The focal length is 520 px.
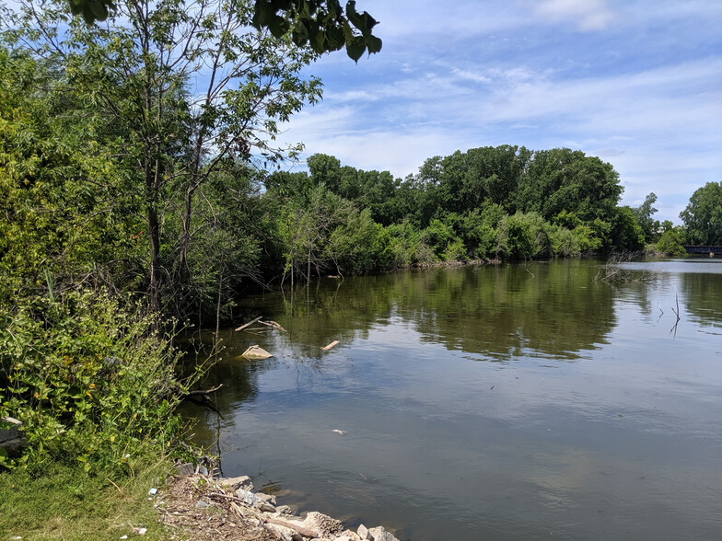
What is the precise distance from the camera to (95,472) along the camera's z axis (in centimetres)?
619

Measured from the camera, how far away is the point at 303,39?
409cm

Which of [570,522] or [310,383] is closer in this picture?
[570,522]

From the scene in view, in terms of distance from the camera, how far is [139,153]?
1174cm

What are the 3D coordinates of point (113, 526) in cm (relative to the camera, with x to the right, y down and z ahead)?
(-246, 255, 515)

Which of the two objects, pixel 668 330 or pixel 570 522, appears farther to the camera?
pixel 668 330

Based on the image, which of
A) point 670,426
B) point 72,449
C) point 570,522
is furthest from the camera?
point 670,426

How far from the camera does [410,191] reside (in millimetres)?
79062

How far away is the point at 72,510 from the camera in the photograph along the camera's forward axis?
5344 millimetres

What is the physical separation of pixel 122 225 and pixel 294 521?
929 centimetres

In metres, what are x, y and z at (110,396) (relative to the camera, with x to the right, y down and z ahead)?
(-3.25, 1.63, 6.69)

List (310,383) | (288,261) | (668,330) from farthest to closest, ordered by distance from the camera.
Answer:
(288,261)
(668,330)
(310,383)

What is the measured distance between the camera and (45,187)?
10805 mm

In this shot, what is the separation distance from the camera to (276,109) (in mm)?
12352

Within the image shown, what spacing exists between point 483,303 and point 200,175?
76.7 feet

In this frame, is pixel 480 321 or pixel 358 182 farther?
pixel 358 182

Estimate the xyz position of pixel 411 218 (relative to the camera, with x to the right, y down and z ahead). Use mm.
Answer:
(7378, -7649, 76000)

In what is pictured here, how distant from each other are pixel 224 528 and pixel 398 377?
1060cm

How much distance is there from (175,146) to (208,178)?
145cm

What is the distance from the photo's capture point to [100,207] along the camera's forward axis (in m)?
11.6

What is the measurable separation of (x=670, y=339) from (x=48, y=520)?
2305 cm

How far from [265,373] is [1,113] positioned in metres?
9.62

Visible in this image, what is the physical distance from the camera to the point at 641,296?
35.3 meters
